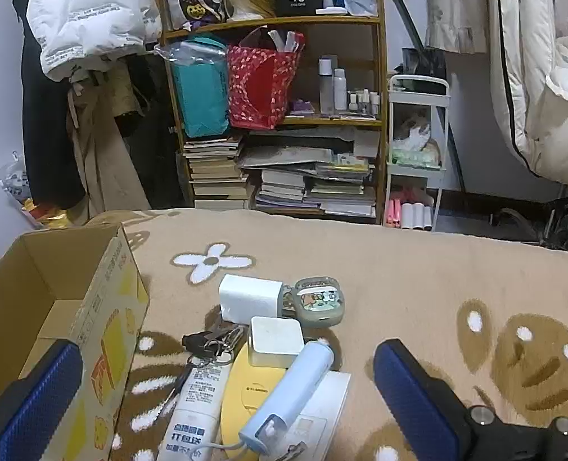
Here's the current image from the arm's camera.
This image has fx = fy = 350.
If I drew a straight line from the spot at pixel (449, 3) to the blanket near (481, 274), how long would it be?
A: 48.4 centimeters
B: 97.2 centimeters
B: 97.2 centimeters

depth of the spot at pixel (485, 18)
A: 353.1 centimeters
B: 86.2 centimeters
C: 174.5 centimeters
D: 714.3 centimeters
B: 86.2 centimeters

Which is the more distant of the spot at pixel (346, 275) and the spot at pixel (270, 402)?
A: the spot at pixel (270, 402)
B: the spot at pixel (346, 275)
B: the spot at pixel (346, 275)

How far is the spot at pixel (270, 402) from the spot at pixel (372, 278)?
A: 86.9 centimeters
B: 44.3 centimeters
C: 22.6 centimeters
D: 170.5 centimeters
C: 22.6 centimeters

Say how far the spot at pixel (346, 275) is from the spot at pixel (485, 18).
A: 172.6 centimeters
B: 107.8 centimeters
B: 107.8 centimeters

